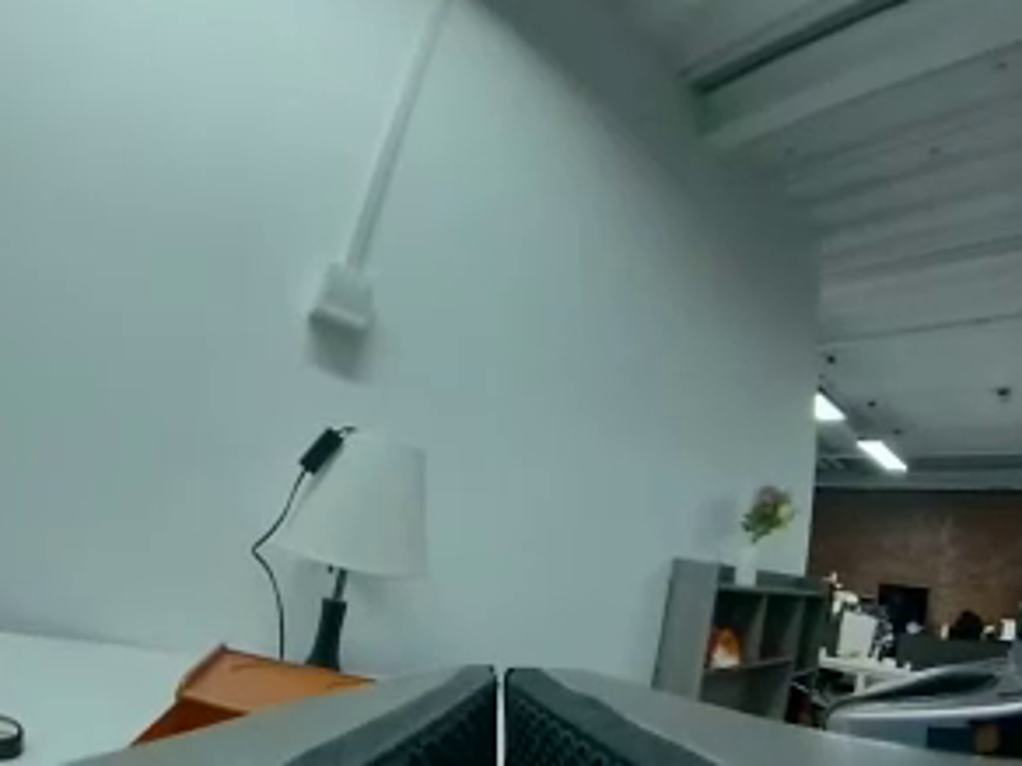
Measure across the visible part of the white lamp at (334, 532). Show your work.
Real span ≈ 13.8 cm
Edge pixels: (300, 505), (388, 575)
Span in pixels = √((388 − 300)² + (575 − 505)²) = 112 px
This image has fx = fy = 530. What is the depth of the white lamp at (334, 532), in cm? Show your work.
Depth = focal length × real span / span in pixels = 530 × 13.8 / 112 = 65.3 cm
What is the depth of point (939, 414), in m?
3.70
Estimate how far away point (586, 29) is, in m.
1.28
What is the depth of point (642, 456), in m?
1.28
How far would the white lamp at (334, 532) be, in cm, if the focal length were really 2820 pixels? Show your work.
Depth = focal length × real span / span in pixels = 2820 × 13.8 / 112 = 347.5 cm
